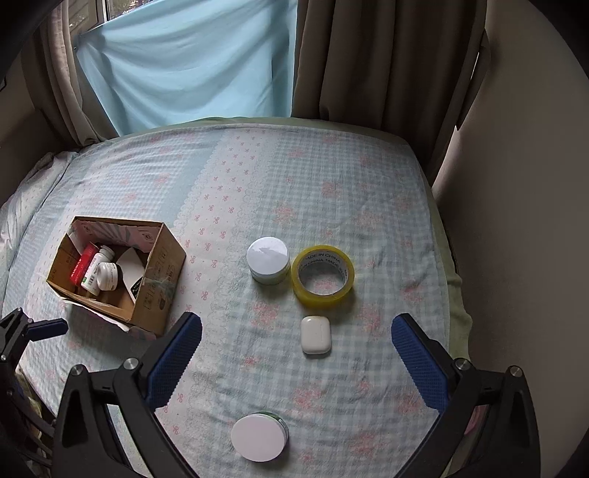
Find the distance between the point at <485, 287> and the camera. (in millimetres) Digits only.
416
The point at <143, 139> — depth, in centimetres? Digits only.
64.2
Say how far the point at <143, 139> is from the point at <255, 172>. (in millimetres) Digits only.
545
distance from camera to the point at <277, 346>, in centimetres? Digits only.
32.3
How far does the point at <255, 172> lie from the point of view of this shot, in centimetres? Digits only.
52.0
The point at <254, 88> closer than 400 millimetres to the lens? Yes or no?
no
